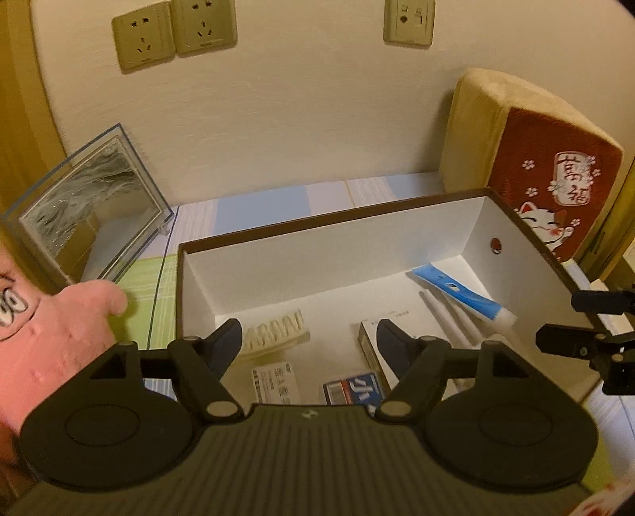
Input: Which has the lower depth value, the spot at pixel <390, 221> or the spot at pixel <381, 97>?
Output: spot at pixel <390, 221>
Input: What is the range offset of the spot at pixel <418, 49> behind the spot at pixel <234, 36>? Report lengths in meters. Roughly is fine. Number only.
Output: 0.06
Input: Is the separation between the spot at pixel <116, 95> and the camera under 0.6 metres? Write 1 for yes and 0 for no.
Output: 1
Input: Camera distance of the spot at pixel <377, 305>? Report lengths in meters. Roughly is fine. Number only.
Output: 0.33
Input: What distance is there between the spot at pixel <453, 255> and the spot at pixel <234, 36>? Report lengths in meters. Roughly is fine. Number only.
Output: 0.42
Input: Please give distance of the spot at pixel <381, 97> from the spot at pixel <116, 95>. Report lengths in meters. Roughly is fine. Number only.
Output: 0.41
